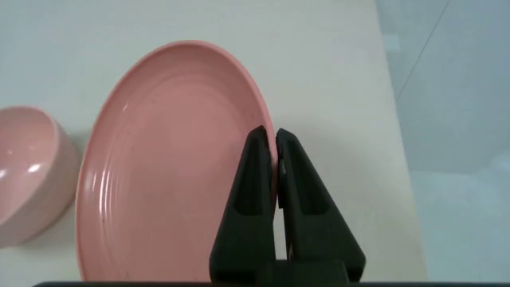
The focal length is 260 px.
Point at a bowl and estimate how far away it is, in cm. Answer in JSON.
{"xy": [40, 159], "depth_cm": 28.1}
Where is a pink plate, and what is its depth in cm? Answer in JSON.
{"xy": [183, 111], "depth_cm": 16.5}
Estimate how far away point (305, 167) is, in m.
0.096
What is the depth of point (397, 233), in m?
0.215
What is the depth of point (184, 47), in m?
0.153
